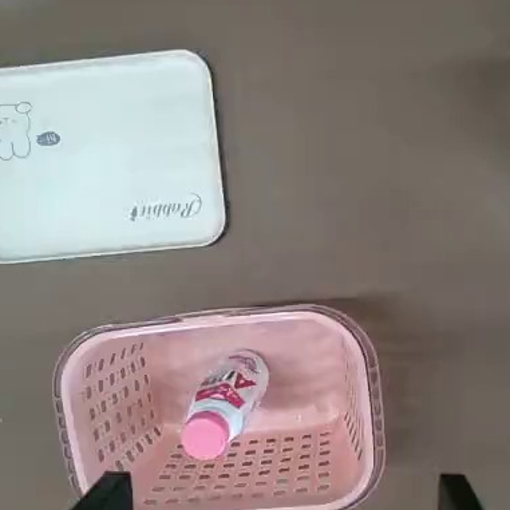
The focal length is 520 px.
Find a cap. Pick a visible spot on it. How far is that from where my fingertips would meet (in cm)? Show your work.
Where the fingertips would meet: at (289, 481), depth: about 15.6 cm
Cap: at (205, 435), depth: about 44.2 cm
Ahead = object depth - fingertip depth = 44.2 - 15.6 = 28.6 cm
Right of the fingertips: about -8.7 cm
Down from the fingertips: about 5.4 cm
Distance = sqrt(ahead^2 + right^2 + down^2) = sqrt(28.6^2 + (-8.7)^2 + 5.4^2) = 30.4 cm
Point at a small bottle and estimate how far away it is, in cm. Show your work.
Position in the image: (226, 398)
Edges: (198, 389), (245, 418)
Apparent span = sqrt((245 - 198)^2 + (418 - 389)^2) = 55 px
Real span: about 5.3 cm
Distance = focal length * real span / apparent span = 520 * 5.3 / 55 = 50.1 cm
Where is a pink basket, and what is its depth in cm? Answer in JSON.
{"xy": [309, 451], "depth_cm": 59.2}
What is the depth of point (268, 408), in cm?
64.4
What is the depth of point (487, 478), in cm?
65.3
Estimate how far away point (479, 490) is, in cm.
65.6
